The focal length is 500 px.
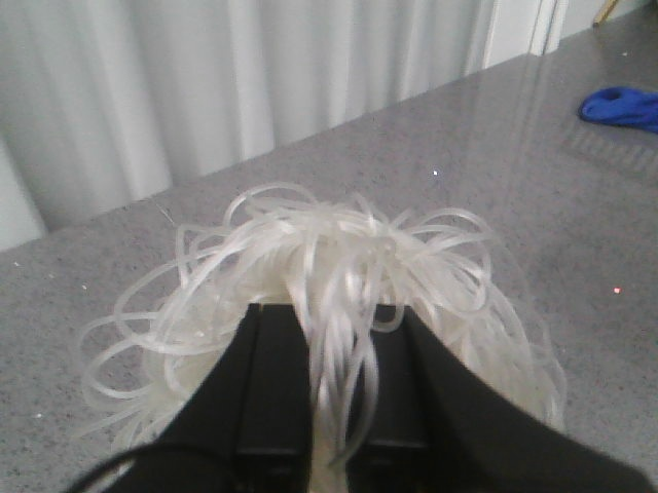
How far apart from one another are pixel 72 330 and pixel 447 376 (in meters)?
0.374

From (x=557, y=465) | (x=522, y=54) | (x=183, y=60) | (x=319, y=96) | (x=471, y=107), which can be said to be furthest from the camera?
(x=522, y=54)

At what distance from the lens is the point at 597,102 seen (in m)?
0.668

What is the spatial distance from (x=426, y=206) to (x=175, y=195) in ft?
0.856

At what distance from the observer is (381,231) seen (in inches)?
5.10

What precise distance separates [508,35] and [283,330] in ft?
2.759

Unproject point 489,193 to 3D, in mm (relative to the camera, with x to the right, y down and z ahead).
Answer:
(167, -32, 528)

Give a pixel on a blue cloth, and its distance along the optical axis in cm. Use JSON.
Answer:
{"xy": [622, 106], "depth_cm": 64.9}

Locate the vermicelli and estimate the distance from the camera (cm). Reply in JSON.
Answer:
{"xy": [329, 258], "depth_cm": 12.0}

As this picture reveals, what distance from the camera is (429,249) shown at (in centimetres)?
13.8

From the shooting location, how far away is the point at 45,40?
0.432 m

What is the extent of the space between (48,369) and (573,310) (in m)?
0.392

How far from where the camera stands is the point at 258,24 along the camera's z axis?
525 mm

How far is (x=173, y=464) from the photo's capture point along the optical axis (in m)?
0.065

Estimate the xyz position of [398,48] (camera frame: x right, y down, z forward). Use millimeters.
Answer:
(93, -238, 688)

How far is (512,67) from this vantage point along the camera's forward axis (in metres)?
0.823

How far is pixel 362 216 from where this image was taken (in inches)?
5.24

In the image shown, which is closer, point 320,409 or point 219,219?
point 320,409

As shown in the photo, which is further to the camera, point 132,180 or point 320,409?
point 132,180
